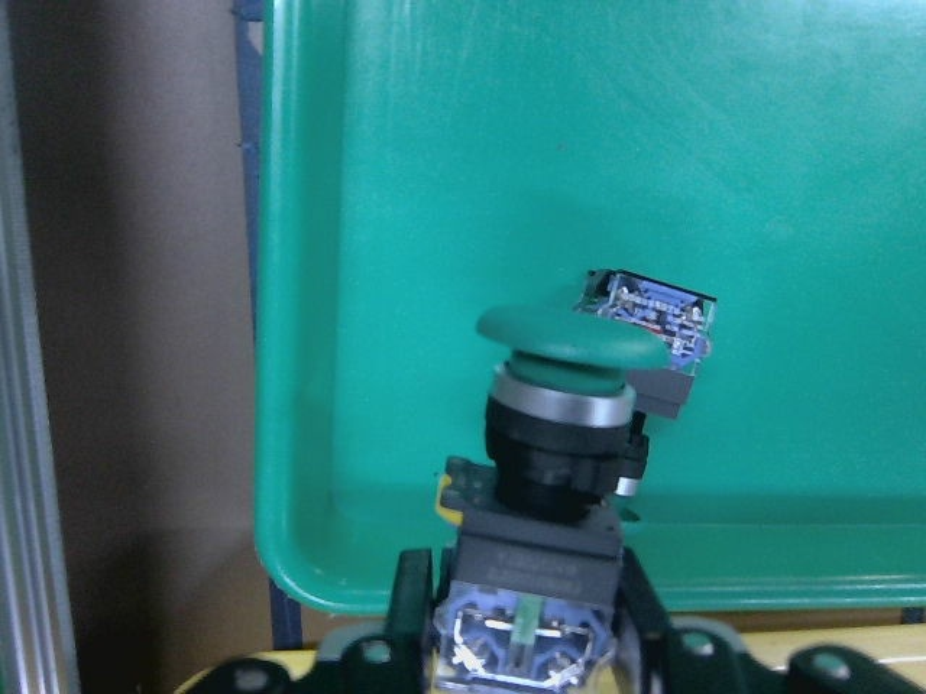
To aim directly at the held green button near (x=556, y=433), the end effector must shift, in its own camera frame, up.
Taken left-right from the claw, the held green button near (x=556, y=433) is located 0.2 inches to the right.
